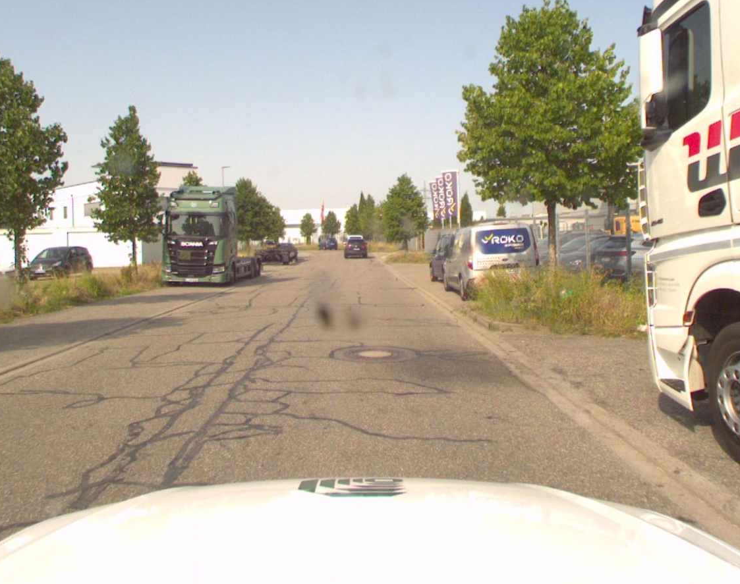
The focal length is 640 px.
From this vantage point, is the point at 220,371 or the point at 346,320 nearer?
the point at 220,371

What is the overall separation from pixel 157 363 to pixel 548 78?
7762mm

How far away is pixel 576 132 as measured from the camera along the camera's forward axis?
10232 millimetres

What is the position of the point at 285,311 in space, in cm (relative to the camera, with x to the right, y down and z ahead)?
(-189, 39, 1401)

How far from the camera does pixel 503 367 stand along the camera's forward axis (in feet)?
25.0

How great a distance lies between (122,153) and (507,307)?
16340 mm

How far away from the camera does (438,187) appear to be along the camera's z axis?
47.0 m

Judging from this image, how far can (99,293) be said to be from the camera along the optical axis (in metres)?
18.6

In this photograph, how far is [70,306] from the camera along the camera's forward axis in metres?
15.9

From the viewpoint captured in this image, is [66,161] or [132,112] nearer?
[66,161]

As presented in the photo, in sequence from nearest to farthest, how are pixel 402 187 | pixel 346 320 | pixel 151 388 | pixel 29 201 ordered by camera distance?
pixel 151 388, pixel 346 320, pixel 29 201, pixel 402 187

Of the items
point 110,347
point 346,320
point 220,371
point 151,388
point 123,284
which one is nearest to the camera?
point 151,388

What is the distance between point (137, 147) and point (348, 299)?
421 inches

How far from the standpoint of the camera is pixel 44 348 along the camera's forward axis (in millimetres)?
9765

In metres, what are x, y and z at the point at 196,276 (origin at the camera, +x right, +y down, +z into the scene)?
(-6.49, -0.58, 23.38)

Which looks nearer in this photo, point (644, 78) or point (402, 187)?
point (644, 78)

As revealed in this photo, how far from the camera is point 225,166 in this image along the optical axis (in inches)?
2149

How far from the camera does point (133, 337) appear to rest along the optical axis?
430 inches

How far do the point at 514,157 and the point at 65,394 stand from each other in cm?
767

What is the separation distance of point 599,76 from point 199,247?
55.7 ft

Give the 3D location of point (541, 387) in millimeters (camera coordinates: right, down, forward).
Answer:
(1721, 931, 6675)

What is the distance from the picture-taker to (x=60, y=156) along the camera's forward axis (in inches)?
601

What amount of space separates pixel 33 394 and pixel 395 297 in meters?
11.2
